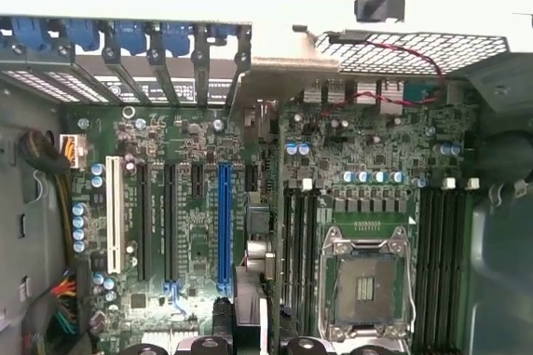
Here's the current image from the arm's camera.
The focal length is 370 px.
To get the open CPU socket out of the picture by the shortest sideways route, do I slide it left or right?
right
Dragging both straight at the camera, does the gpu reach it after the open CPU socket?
no
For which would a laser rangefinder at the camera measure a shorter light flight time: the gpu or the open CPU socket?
the gpu
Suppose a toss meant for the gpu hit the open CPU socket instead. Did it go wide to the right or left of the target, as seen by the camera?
right
